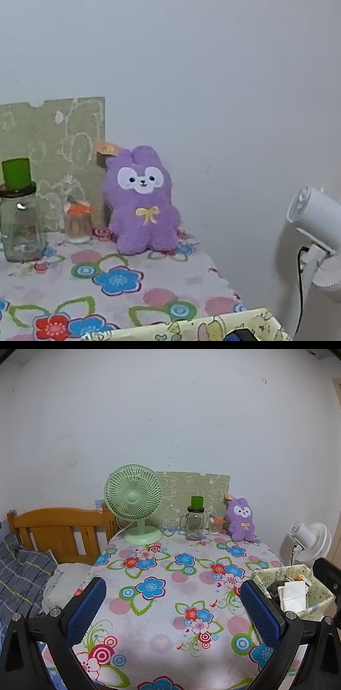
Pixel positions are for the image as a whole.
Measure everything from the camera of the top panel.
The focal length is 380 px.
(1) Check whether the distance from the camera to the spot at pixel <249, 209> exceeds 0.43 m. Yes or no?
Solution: yes
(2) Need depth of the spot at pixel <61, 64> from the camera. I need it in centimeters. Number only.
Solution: 73.1
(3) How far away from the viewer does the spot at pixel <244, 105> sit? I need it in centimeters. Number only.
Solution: 86.6
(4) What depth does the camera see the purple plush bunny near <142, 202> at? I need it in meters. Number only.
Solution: 0.710
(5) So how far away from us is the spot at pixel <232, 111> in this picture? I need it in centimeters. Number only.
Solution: 86.0
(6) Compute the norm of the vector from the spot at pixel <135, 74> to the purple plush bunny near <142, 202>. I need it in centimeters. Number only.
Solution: 26.9
